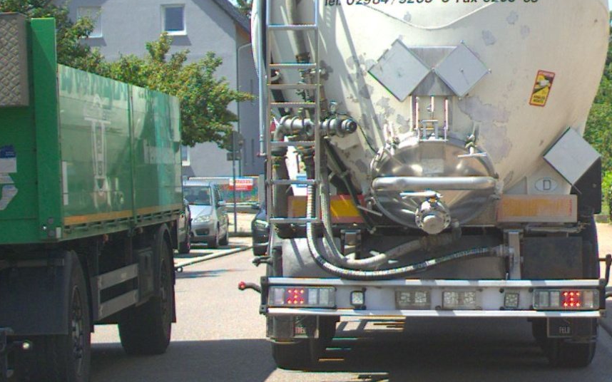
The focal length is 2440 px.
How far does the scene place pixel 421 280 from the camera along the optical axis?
16.1 metres

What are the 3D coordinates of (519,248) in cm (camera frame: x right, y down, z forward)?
(143, 38, 1637)

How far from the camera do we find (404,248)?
665 inches

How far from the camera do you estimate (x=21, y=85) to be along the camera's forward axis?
13.1m

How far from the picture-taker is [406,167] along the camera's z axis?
53.3ft

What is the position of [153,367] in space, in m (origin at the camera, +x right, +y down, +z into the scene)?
(-1.21, 1.39, 19.47)

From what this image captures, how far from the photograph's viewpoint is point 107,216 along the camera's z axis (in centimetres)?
1616

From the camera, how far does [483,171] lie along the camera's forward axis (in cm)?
1621

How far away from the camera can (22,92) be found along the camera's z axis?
13066 mm

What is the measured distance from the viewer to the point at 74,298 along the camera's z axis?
52.3ft

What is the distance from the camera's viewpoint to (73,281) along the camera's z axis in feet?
52.7
